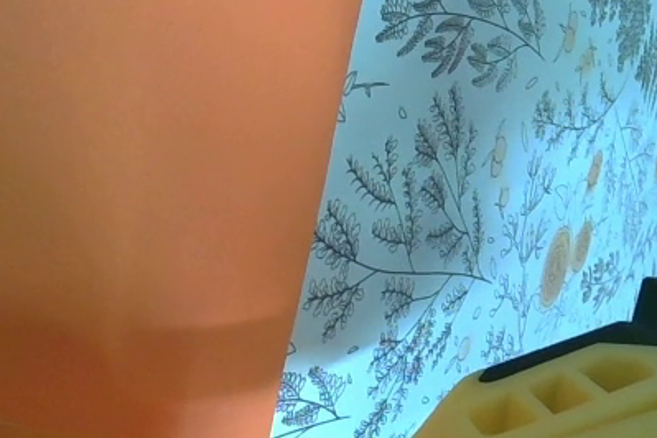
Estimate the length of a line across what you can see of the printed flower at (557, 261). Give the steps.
True size ≈ 3.7 cm
Opposite edges: (547, 307), (565, 228)
Apparent size = √((565 − 547)² + (307 − 228)²) = 81 px
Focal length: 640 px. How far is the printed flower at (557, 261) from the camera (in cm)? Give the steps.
Depth = focal length × true size ÷ apparent size = 640 × 3.7 ÷ 81 = 29.2 cm
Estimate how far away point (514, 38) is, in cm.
20.1
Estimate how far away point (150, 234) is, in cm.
10.5
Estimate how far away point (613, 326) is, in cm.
13.1
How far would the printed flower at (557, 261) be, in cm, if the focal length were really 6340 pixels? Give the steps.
Depth = focal length × true size ÷ apparent size = 6340 × 3.7 ÷ 81 = 289.6 cm
